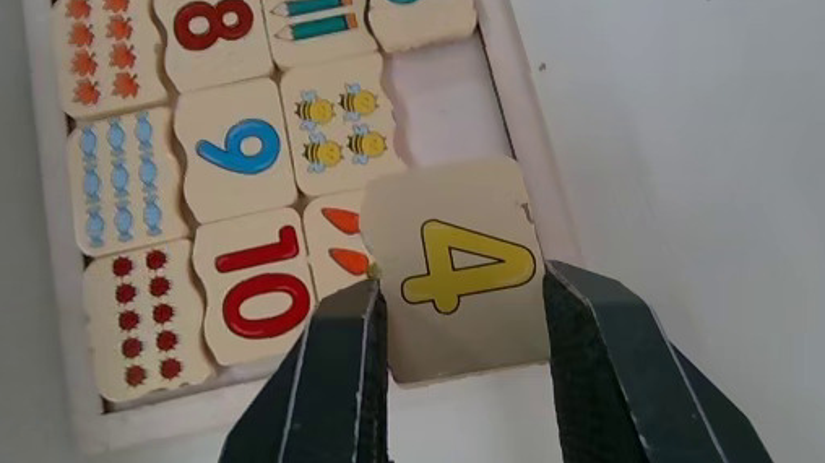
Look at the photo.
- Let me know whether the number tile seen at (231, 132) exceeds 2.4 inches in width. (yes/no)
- No.
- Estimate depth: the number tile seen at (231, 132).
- About 6.4 inches.
